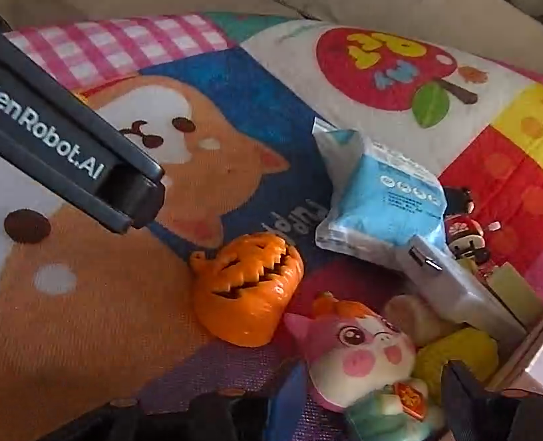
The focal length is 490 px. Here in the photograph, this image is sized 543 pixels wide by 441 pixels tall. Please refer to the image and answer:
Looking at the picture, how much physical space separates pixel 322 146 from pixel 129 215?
0.771ft

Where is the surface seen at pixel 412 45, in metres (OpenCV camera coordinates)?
(0.125, -0.165, 0.430)

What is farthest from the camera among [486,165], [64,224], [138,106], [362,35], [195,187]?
[362,35]

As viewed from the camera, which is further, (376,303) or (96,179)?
(376,303)

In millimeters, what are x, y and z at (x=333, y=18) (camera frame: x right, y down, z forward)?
(133, -493, 1132)

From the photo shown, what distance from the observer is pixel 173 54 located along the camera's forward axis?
370 millimetres

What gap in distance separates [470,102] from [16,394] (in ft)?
1.246

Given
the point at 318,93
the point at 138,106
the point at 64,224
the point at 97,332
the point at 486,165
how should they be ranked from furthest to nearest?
the point at 318,93 → the point at 486,165 → the point at 138,106 → the point at 64,224 → the point at 97,332

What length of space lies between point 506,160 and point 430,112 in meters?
0.072

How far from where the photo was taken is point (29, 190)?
225mm

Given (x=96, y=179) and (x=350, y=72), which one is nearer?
(x=96, y=179)

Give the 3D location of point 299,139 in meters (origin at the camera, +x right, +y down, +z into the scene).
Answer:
(0.019, -0.060, 0.362)

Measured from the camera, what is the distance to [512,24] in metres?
0.930

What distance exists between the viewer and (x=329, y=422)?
0.183 m

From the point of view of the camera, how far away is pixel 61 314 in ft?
0.588

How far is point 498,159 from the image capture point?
361 mm

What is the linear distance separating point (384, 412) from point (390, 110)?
276 millimetres

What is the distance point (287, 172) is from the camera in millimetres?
329

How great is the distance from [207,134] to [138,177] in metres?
0.232

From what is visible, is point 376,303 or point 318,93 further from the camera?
point 318,93

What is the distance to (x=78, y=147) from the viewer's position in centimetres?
9.5

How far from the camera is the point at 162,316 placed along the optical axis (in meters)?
0.199

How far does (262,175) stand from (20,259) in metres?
0.167
